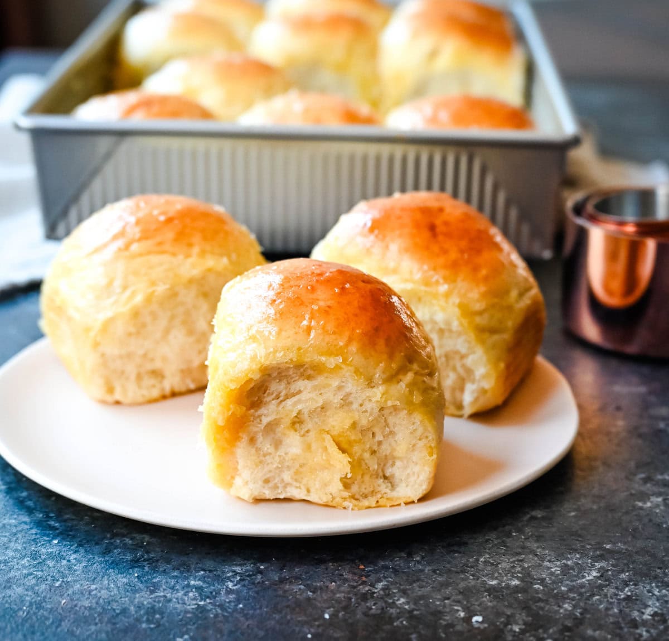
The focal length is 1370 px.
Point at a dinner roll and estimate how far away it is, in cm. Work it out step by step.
Pixel: (321, 389)
Edges: (241, 276), (399, 501)
Size in the image = sqrt((399 - 241)**2 + (501 - 276)**2) = 275 px
Real size ~ 7.3 cm
Distance = focal length * real size / size in the image = 1370 * 7.3 / 275 = 36.4 cm
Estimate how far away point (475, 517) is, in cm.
37.3
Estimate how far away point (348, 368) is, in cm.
35.3
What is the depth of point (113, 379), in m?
0.42
